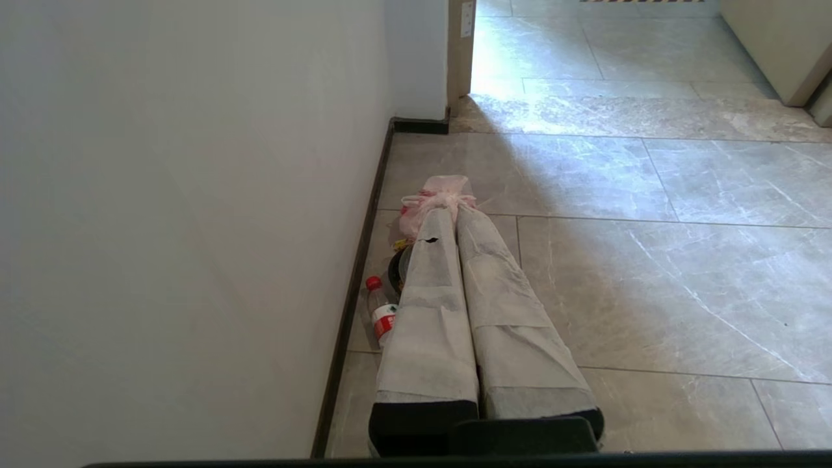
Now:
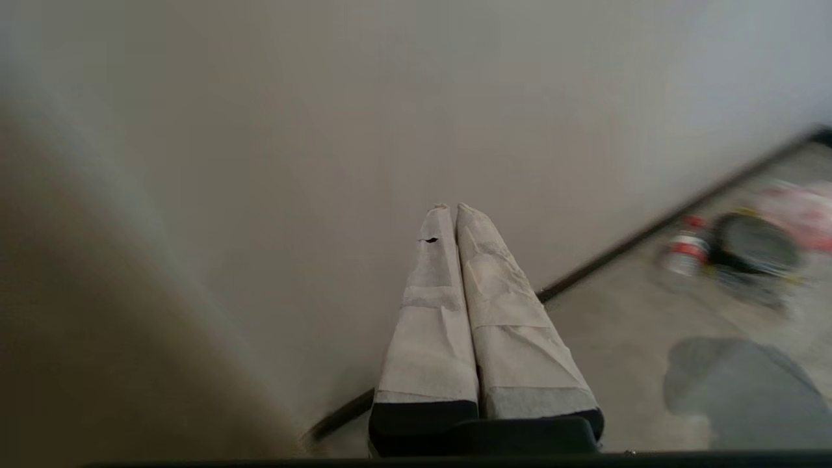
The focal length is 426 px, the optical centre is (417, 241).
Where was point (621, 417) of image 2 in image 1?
[613, 433]
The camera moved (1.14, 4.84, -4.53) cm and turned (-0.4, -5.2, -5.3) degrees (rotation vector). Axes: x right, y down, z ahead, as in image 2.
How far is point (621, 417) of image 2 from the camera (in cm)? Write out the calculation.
Match in image 1: (613, 433)
Lens distortion: small
With the camera's turn undone = (613, 433) rotated by (0.4, 5.2, 5.3) degrees = (642, 458)
Shift in y = 458 - 417 = 41 px
Pixels from centre = 458 - 241 = 217 px
Depth = (focal length × move down - pixels from centre × move ahead) / shift = (426 × 4.84 - 217 × (-4.53)) / 41 = (2061.84 - (-983.01)) / 41 = 3044.85 / 41 = 74.3 cm
